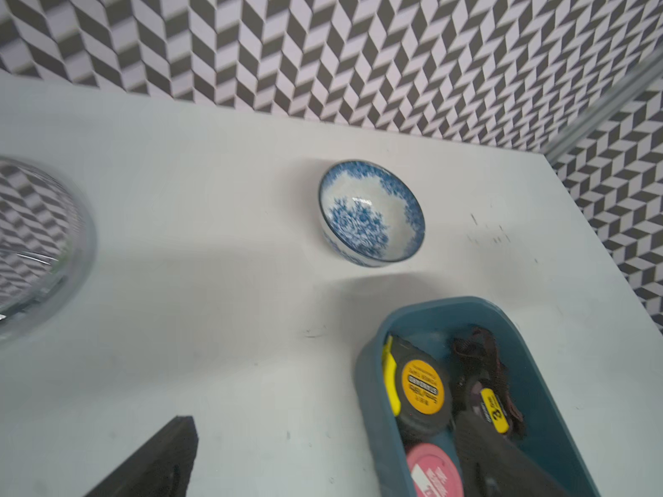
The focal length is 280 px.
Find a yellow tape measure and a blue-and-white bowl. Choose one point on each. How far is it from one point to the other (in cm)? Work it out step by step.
Yellow tape measure: at (422, 390), depth ~ 25.3 cm
Blue-and-white bowl: at (371, 212), depth ~ 35.5 cm
Difference across the image ~ 16.5 cm
Depth difference = 35.5 - 25.3 = 10.2 cm
Straight-line distance = sqrt(difference across the image**2 + depth difference**2) = sqrt(16.5**2 + 10.2**2) = 19.4 cm
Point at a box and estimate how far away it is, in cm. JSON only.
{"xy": [374, 385], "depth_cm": 22.6}
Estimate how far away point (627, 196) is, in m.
0.562
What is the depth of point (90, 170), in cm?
28.3
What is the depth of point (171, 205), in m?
0.294
